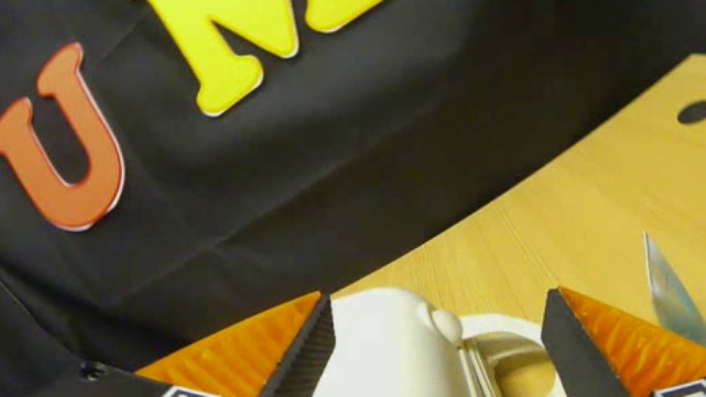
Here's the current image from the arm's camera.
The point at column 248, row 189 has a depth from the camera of 0.573 meters.
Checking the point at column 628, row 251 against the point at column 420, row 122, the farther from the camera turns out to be the point at column 420, row 122.
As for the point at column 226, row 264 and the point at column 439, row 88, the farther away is the point at column 226, row 264.
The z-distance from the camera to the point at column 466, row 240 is 0.531 meters.
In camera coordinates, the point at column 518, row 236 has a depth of 0.468 meters.
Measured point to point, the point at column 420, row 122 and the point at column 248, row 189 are 0.250 meters apart.
